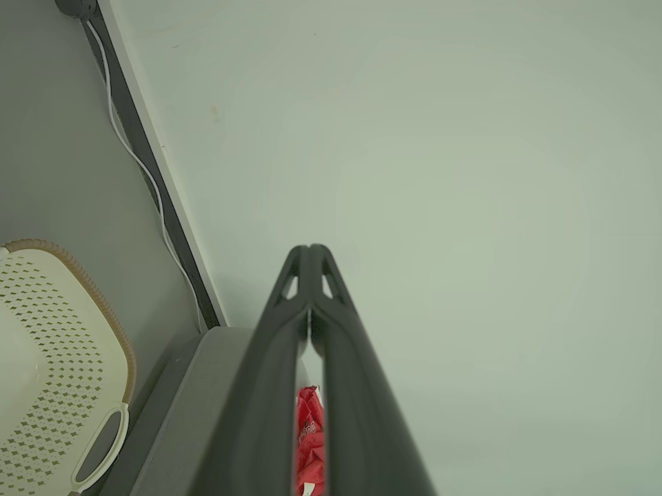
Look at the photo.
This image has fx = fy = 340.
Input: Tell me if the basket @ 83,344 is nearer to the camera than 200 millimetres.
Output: no
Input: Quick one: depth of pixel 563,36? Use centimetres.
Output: 47 centimetres
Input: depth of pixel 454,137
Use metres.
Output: 0.57 metres
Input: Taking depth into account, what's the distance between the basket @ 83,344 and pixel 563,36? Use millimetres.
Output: 777 millimetres
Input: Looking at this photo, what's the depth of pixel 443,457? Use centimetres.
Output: 102 centimetres
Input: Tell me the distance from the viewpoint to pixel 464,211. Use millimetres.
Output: 634 millimetres
